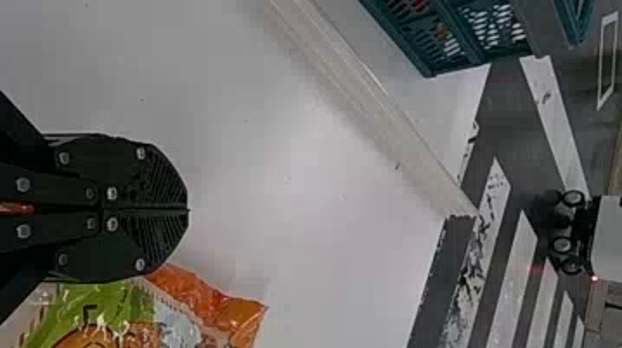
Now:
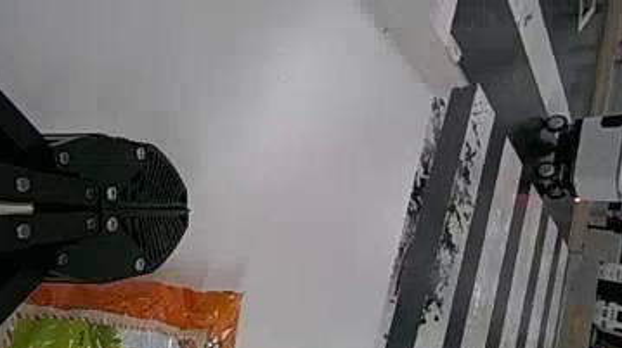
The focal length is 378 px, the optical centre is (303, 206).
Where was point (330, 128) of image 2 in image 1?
[332, 273]
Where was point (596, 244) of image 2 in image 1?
[615, 325]
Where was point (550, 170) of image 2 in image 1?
[566, 245]
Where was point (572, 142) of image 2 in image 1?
[589, 219]
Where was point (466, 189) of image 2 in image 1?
[478, 262]
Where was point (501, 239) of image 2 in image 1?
[513, 315]
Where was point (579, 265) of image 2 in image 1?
[596, 345]
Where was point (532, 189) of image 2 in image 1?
[547, 263]
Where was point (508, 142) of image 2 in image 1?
[523, 215]
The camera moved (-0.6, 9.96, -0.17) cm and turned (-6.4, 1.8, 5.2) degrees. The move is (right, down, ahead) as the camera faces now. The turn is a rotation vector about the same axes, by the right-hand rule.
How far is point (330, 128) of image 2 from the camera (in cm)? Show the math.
In image 1: (332, 273)
Lens distortion: small
Corrected for the turn = (332, 273) rotated by (6.4, -1.8, -5.2) degrees = (324, 228)
Parallax in y = 228 - 128 = 100 px
Pixels from centre = 228 - 206 = 22 px
Depth = (focal length · move down - pixels from centre · move ahead) / parallax = (378 · 9.96 - 22 · (-0.17)) / 100 = (3764.88 - (-3.74)) / 100 = 3768.62 / 100 = 37.7 cm
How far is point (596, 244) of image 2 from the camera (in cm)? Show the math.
In image 1: (615, 325)
Lens distortion: small
Corrected for the turn = (615, 325) rotated by (6.4, -1.8, -5.2) degrees = (596, 251)
Parallax in y = 251 - 244 = 7 px, too small to triangulate
Depth by eye ≈ 535.9 cm
